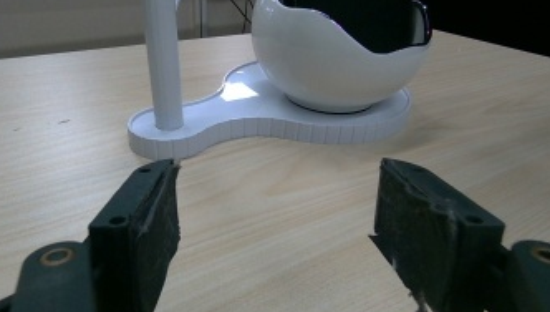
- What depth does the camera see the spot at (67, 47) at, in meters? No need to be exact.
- 1.32 m.
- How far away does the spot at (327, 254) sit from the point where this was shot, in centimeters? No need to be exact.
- 17 cm.
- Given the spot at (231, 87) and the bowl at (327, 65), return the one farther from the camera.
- The spot at (231, 87).
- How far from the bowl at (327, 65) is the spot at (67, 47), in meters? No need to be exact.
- 1.41 m.
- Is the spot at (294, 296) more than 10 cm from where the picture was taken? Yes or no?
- Yes.
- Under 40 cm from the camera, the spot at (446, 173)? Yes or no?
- Yes.
